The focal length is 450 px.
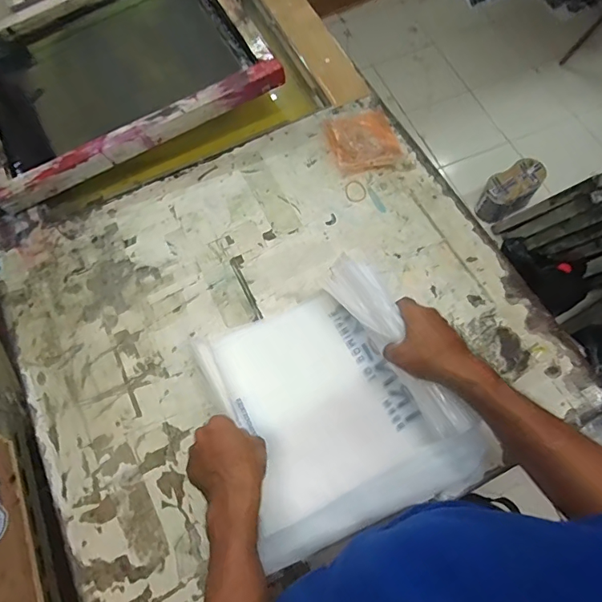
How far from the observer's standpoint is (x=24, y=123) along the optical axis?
1051 mm

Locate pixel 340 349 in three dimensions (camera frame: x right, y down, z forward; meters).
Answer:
(0.056, 0.069, 0.628)

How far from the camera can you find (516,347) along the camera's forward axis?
0.613 meters

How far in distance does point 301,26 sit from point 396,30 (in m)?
1.189

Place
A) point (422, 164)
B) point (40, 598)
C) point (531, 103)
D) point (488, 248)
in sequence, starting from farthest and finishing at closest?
point (531, 103), point (422, 164), point (488, 248), point (40, 598)

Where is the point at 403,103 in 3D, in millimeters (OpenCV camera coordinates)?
(407, -780, 1771)

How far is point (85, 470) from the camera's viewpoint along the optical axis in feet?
1.913

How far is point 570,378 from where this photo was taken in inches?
23.42

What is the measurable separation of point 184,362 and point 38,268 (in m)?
0.287

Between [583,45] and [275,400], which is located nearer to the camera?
[275,400]

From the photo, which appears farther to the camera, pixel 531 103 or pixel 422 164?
pixel 531 103

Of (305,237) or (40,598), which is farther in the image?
(305,237)

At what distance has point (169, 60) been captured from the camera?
2.716 feet

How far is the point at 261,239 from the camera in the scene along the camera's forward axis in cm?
70.6

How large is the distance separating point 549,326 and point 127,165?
0.733 m

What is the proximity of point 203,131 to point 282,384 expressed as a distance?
0.491 meters

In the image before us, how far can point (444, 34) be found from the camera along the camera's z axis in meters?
1.856

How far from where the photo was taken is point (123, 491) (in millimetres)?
573

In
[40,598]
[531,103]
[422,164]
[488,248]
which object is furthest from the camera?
[531,103]

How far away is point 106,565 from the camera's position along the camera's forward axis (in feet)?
1.770

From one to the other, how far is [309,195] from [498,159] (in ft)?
4.165

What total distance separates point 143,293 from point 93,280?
0.272 feet

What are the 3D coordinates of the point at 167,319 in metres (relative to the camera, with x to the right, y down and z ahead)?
(-0.196, 0.027, 0.660)
